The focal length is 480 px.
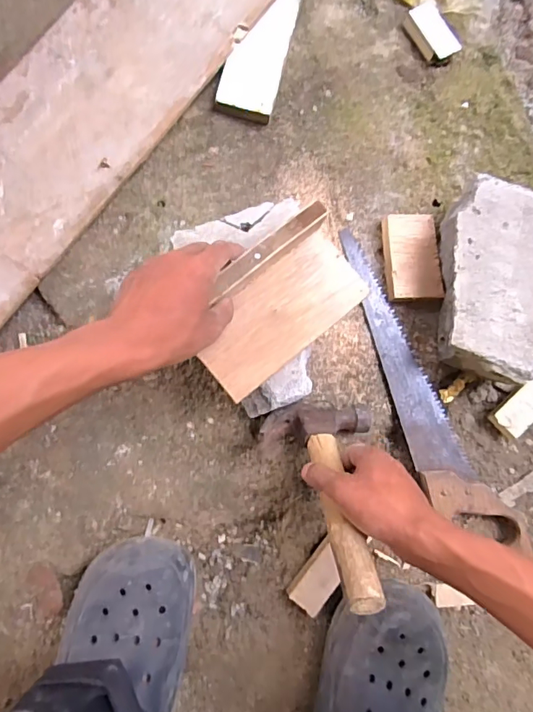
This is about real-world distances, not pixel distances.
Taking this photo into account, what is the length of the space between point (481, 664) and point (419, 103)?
2.157 feet

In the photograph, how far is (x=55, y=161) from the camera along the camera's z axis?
536mm

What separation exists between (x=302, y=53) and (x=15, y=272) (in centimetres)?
43.2

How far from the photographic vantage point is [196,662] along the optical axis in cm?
49.3

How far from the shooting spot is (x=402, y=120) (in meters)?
0.59

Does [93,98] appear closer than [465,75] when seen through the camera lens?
Yes

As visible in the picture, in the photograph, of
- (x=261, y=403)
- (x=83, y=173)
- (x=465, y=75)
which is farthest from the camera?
(x=465, y=75)

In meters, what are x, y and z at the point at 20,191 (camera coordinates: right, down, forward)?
(-0.274, -0.183, 0.532)

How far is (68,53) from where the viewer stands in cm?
54.9

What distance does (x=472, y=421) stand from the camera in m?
0.56

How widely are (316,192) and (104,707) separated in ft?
1.78

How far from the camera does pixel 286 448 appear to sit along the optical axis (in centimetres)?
53.1

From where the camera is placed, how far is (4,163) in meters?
0.53

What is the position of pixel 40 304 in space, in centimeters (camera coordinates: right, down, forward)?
(-26.1, -6.0, 55.3)

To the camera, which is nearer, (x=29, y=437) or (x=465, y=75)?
(x=29, y=437)

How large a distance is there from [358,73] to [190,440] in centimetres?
49.4

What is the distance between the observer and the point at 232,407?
0.53 m

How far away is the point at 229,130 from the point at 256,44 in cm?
10.3

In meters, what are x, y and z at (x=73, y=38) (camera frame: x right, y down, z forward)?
(-0.222, -0.365, 0.550)

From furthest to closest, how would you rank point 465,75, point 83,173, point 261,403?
point 465,75 > point 83,173 > point 261,403

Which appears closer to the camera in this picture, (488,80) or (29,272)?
(29,272)

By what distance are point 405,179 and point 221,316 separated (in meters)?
0.33

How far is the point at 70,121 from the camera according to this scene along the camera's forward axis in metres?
0.54
